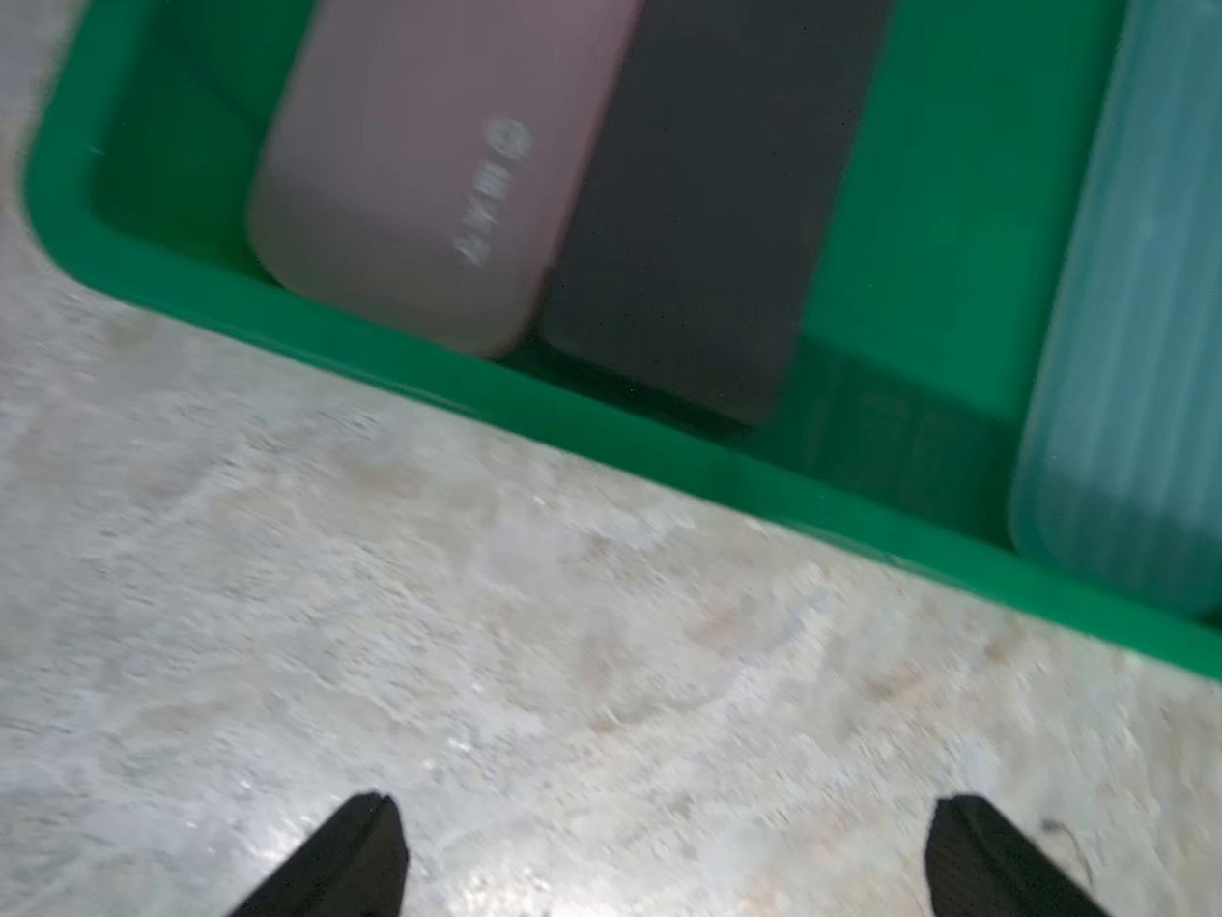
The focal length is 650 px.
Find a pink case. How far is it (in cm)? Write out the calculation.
Pixel: (416, 186)
Opposite edges: (311, 23), (600, 120)
Size in pixels = √((600 − 311)² + (120 − 23)²) = 305 px
Physical size ≈ 7.5 cm
Distance from the camera = focal length × physical size ÷ size in pixels = 650 × 7.5 ÷ 305 = 16.0 cm
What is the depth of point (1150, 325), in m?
0.215
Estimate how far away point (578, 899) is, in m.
0.192
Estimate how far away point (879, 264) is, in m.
0.208
